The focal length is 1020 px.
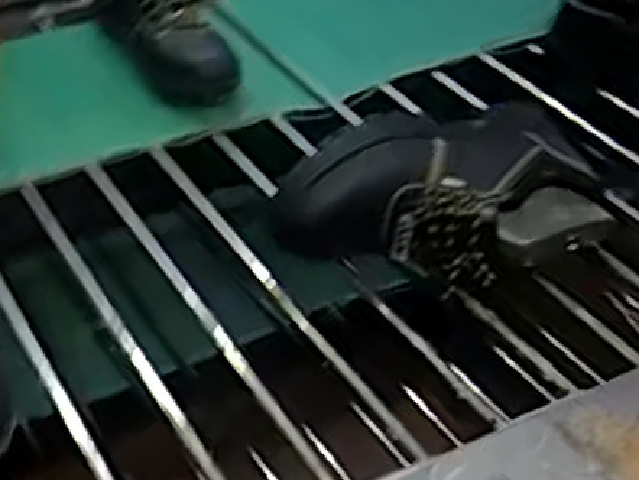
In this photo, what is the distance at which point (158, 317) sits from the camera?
1.242 metres

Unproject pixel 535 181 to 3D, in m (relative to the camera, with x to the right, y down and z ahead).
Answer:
(0.178, -0.048, 0.899)

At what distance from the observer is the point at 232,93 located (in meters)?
1.089

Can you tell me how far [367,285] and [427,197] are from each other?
0.297 feet

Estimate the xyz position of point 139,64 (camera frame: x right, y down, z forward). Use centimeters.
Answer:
(-19.9, -19.3, 111.8)

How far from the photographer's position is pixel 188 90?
1.104 meters

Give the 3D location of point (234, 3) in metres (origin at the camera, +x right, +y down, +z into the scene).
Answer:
(-0.109, -0.298, 1.301)

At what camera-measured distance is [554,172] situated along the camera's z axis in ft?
2.975

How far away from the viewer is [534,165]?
0.909 m

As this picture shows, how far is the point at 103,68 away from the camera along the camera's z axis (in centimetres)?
110.9

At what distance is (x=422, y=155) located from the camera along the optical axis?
0.866 metres

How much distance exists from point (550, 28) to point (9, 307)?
683 millimetres

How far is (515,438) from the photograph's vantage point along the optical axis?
0.712m

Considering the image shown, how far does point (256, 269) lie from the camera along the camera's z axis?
898 millimetres

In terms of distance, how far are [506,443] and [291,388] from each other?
0.503 m
